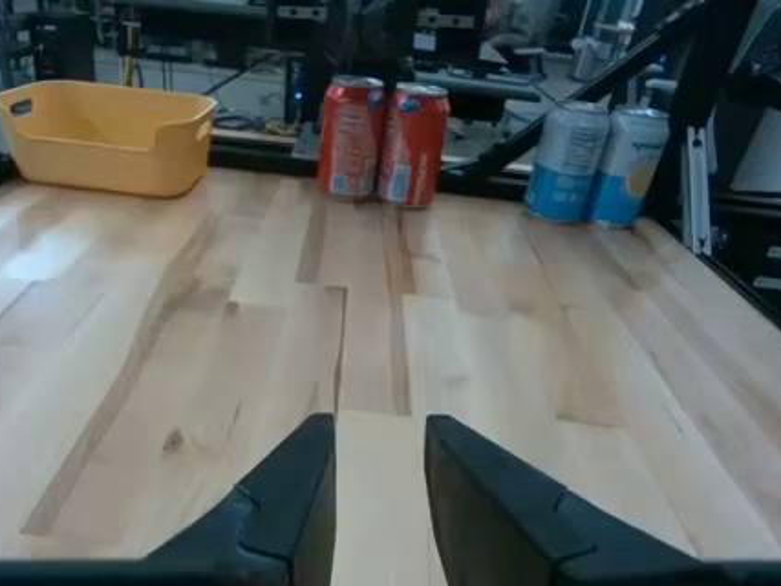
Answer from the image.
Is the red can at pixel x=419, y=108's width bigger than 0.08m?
No.
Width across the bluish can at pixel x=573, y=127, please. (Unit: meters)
0.062m.
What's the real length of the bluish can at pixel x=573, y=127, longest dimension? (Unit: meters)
0.123m.
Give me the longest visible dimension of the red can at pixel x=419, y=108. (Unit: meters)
0.124m.
